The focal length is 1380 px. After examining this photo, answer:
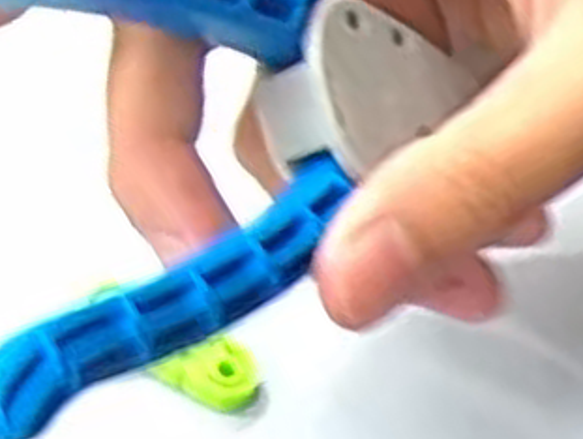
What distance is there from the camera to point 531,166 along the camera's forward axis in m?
0.21

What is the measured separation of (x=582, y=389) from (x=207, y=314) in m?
0.11

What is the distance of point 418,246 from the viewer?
0.20 metres

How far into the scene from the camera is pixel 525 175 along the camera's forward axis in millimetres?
207

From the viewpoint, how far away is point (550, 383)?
0.884 ft

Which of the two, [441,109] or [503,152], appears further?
[441,109]

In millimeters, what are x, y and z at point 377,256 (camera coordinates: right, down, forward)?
(13, 5, 201)

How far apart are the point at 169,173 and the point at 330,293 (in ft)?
0.10

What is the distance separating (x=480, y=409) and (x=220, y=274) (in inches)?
3.69

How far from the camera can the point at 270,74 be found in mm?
217

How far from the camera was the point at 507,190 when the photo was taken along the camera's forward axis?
0.21 m

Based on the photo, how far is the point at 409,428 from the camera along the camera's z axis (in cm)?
26.2

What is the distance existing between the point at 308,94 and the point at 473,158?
2.8 centimetres

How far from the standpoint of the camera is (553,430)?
10.39 inches

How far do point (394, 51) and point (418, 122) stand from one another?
0.040 feet

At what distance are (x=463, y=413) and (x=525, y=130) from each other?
78 millimetres

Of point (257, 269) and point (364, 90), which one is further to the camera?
point (364, 90)

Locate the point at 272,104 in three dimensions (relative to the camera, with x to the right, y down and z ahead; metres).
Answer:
(-0.003, -0.018, 0.217)

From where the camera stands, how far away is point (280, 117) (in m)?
0.22

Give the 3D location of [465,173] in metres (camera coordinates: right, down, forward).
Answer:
(0.026, -0.007, 0.203)

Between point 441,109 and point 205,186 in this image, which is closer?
point 205,186
